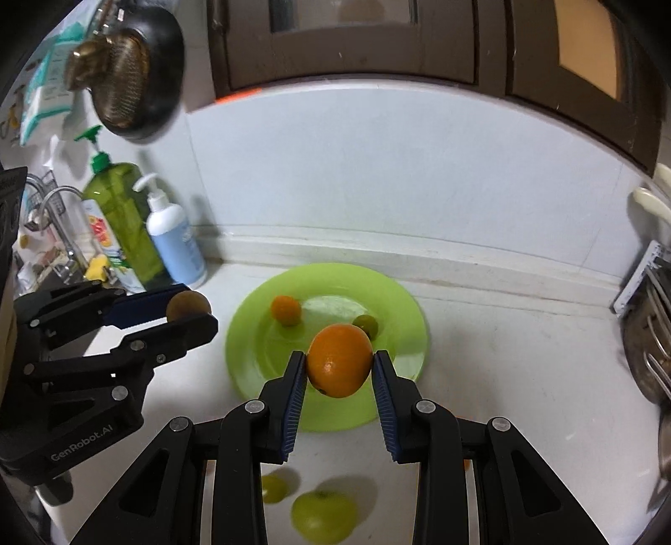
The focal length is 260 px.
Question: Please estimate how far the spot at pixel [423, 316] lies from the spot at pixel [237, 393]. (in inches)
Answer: ~9.2 inches

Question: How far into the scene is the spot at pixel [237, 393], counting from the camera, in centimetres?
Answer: ~24.3 centimetres

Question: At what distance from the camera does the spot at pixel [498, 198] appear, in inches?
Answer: ~10.0 inches

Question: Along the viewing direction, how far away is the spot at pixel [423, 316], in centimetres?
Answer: ~30.8 centimetres

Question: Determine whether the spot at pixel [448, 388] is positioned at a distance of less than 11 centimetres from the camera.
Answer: no

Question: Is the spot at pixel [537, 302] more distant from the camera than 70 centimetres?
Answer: no

